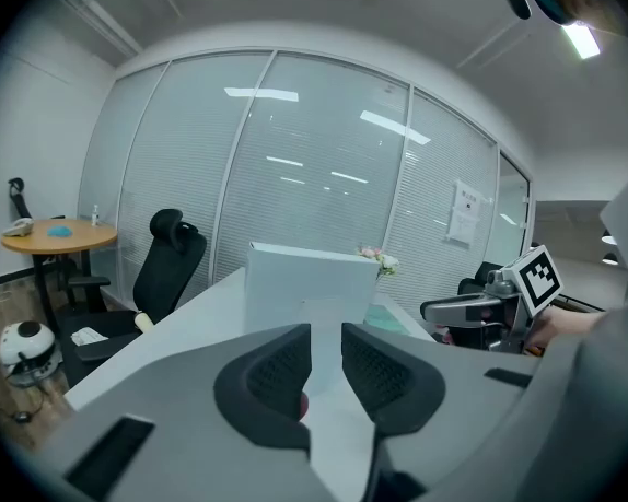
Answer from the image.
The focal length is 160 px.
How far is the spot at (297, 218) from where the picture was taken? 105.1 cm
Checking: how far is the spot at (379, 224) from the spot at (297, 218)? 55.6 cm
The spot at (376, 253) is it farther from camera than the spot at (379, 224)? no
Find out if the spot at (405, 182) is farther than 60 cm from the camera yes
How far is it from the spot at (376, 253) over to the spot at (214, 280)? 110.0 cm
